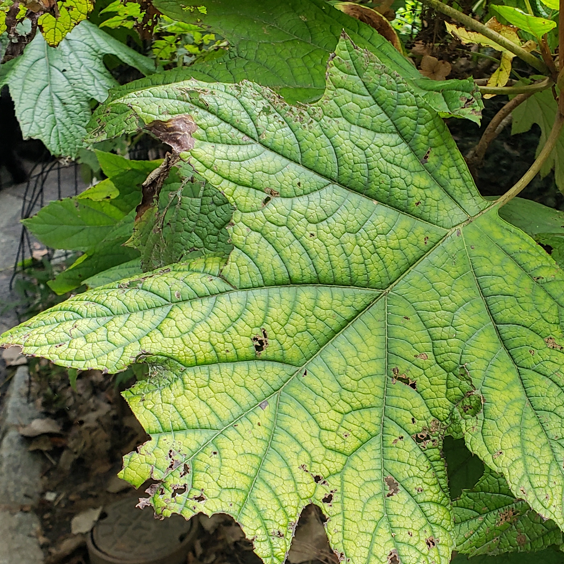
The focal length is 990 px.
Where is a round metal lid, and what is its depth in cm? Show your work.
Position in the image: (137, 532)
Edges: (93, 531), (188, 534)
Apparent size = sqrt((188 - 93)^2 + (534 - 531)^2) = 95 px
Real size: about 13.4 cm
Distance = focal length * real size / apparent size = 990 * 13.4 / 95 = 139.6 cm
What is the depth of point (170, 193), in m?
0.468
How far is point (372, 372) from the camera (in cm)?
43.6
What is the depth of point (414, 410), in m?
0.435
